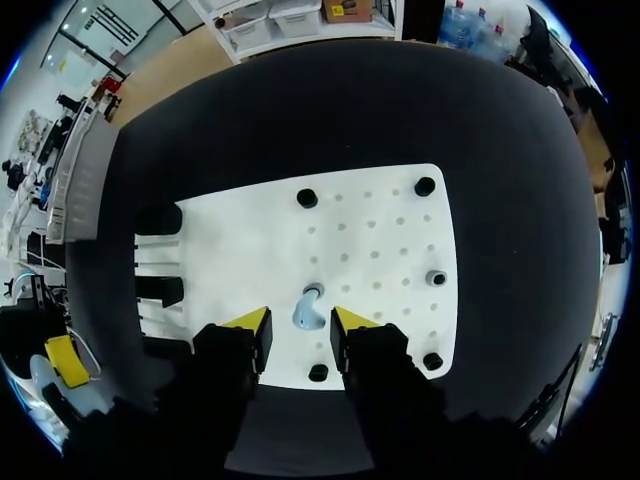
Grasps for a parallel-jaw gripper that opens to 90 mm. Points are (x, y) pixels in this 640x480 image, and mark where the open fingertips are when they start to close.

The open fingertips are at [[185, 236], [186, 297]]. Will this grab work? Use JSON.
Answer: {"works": false, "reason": "finger_hits_object"}

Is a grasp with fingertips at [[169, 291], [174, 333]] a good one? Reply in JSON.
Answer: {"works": false, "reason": "misses"}

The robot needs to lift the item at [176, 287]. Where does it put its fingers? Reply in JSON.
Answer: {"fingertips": [[183, 263], [184, 317]]}

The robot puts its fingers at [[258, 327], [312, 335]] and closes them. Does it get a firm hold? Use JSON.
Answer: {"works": false, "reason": "slips"}

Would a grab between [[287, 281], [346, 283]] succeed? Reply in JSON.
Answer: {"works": false, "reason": "slips"}

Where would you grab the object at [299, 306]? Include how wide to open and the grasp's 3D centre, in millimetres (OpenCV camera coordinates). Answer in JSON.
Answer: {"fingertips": [[286, 300], [346, 303]], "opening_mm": 38, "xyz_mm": [5, 43, 127]}

